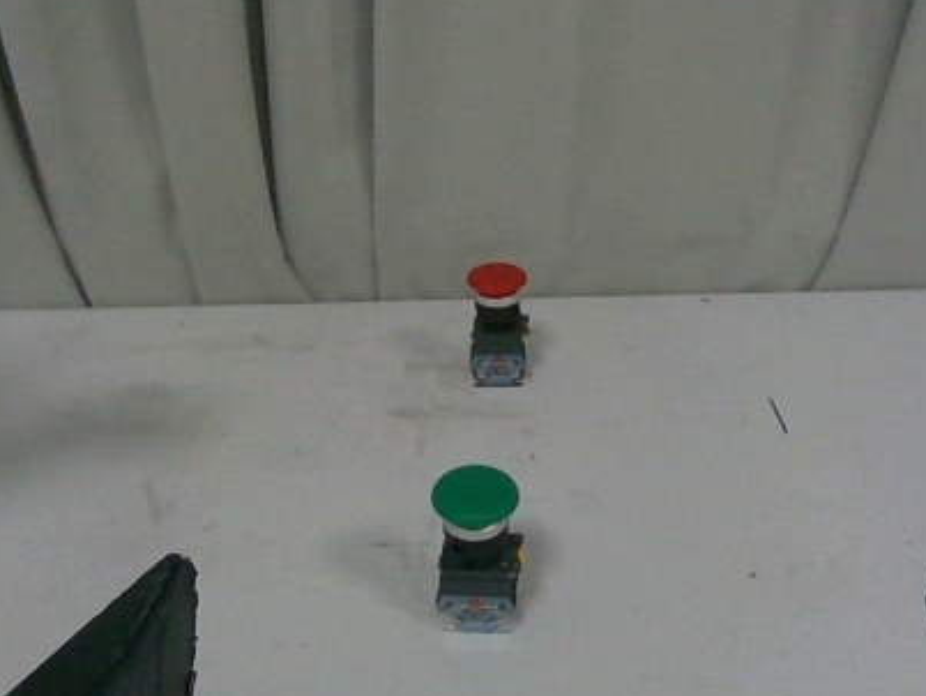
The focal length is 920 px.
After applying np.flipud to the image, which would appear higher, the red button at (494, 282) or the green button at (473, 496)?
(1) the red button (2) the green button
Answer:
2
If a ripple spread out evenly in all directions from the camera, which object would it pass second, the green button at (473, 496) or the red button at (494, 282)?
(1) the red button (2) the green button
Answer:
1
